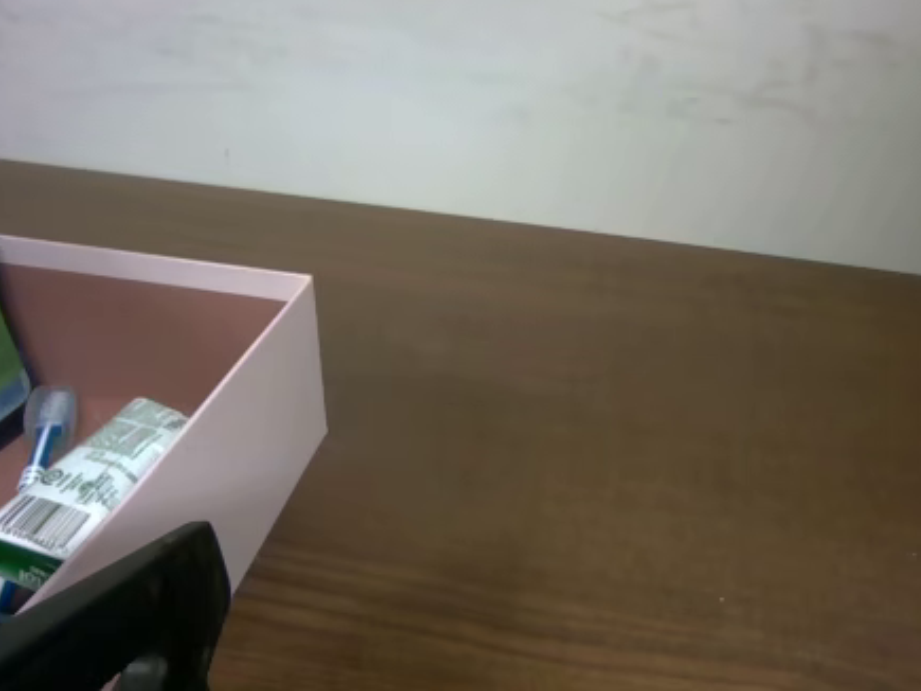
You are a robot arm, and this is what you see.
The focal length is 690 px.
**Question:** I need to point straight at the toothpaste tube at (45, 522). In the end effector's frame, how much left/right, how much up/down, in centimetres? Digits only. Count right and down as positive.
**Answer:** (-18.4, 10.0)

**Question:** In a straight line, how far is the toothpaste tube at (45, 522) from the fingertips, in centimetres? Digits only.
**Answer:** 24.0

